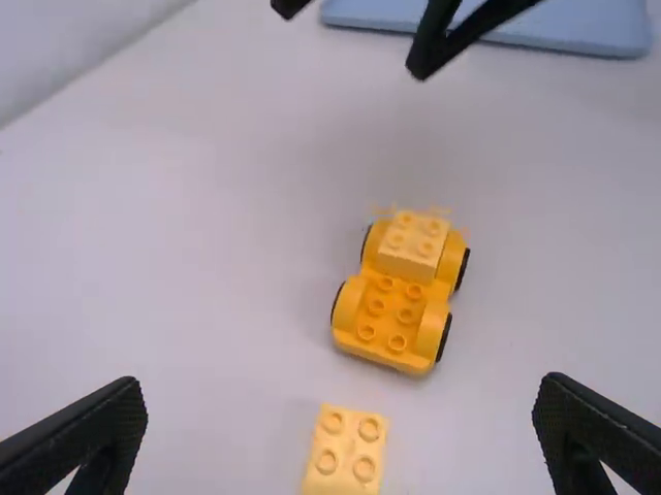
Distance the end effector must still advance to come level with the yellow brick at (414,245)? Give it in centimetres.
Approx. 12.2 cm.

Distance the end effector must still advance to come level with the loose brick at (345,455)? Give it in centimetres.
Approx. 4.1 cm.

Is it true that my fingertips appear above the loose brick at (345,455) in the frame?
Yes.

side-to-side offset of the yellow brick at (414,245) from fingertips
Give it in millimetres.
From here, 39 mm to the right.

